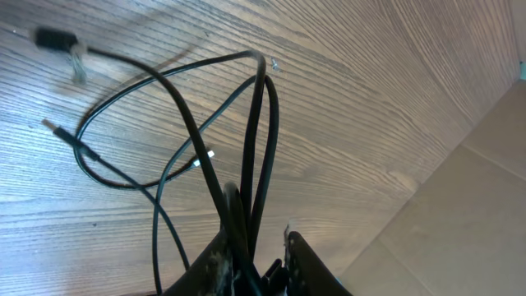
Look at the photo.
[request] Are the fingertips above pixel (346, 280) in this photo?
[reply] yes
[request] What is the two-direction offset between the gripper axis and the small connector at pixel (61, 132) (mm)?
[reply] left by 191 mm and down by 24 mm
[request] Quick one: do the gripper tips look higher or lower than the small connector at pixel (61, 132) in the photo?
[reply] lower
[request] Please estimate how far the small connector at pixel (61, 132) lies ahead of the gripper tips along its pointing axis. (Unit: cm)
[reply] 16.0 cm
